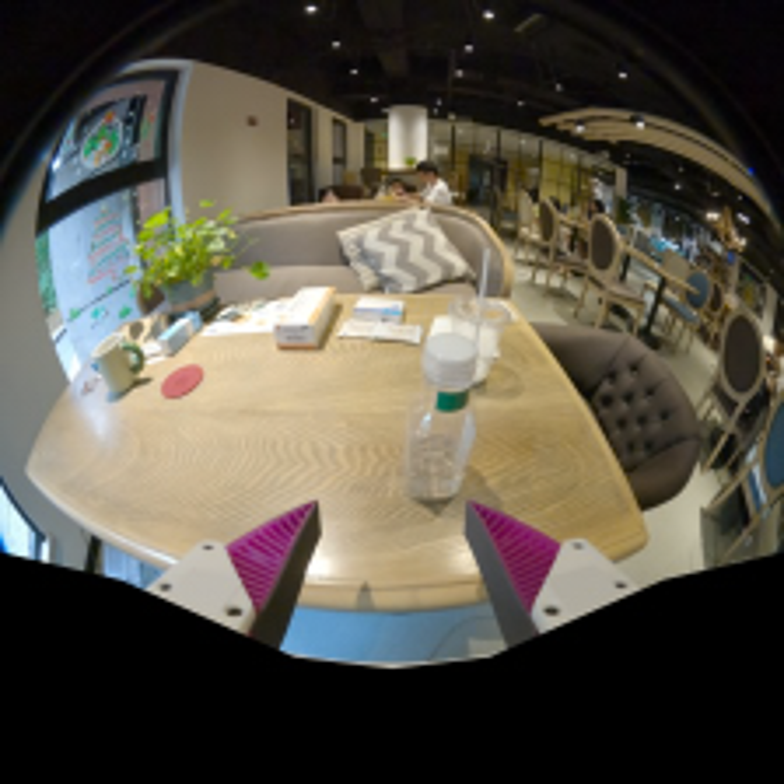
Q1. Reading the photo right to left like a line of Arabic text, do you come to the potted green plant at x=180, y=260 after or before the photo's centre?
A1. after

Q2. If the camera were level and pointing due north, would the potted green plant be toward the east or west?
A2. west

